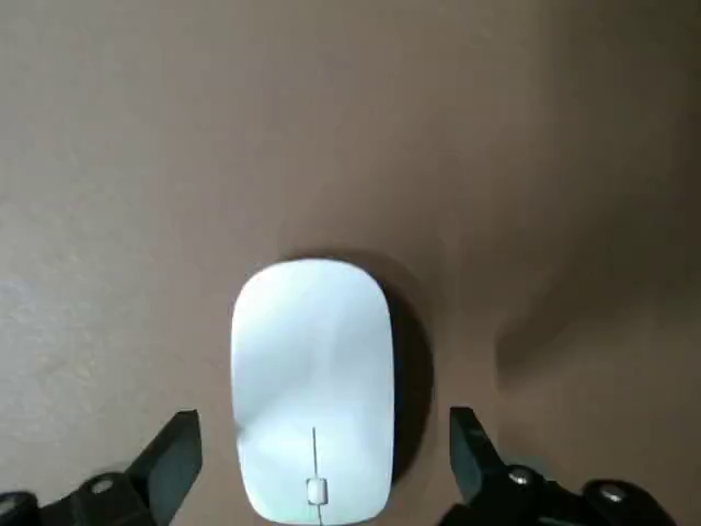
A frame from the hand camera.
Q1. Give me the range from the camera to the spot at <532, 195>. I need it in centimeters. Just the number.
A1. 15.8

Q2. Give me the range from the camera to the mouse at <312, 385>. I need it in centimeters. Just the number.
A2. 15.0

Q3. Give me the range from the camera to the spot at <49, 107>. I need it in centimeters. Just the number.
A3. 14.8

